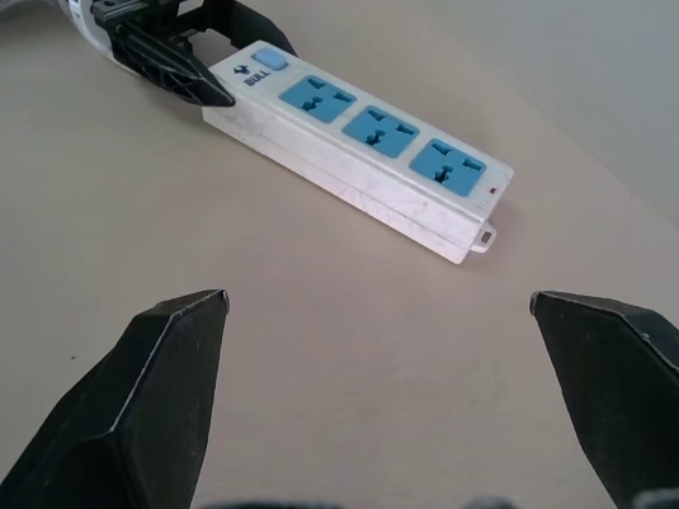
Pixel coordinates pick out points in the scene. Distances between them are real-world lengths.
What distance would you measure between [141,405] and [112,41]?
0.280 m

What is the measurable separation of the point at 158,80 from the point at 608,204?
0.993 feet

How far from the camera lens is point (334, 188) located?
28.4cm

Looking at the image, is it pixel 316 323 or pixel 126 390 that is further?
pixel 316 323

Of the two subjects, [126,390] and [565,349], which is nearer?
[126,390]

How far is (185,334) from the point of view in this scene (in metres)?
0.079

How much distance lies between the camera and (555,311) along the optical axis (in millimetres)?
96

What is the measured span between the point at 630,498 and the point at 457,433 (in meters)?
0.155

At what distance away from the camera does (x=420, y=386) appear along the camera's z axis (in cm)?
23.3

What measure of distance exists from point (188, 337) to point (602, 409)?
0.219 ft

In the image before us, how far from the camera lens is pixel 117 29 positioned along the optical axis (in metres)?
0.273

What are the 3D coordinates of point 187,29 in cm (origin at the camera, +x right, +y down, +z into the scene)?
(-9.8, -14.4, 32.0)

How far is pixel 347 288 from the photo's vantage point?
0.854 ft

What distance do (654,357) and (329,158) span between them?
21.8cm

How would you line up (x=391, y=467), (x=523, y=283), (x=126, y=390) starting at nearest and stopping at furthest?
(x=126, y=390), (x=391, y=467), (x=523, y=283)

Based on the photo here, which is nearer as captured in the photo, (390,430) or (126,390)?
(126,390)

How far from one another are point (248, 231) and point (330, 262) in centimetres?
4.8

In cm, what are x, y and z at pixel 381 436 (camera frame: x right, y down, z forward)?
(1.8, 7.8, 21.4)

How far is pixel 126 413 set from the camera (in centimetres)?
6.0

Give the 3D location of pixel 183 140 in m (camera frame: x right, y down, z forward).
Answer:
(-0.095, -0.069, 0.303)

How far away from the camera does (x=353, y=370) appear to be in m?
0.231

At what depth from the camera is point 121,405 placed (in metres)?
0.061

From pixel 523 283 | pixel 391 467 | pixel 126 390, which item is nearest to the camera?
pixel 126 390
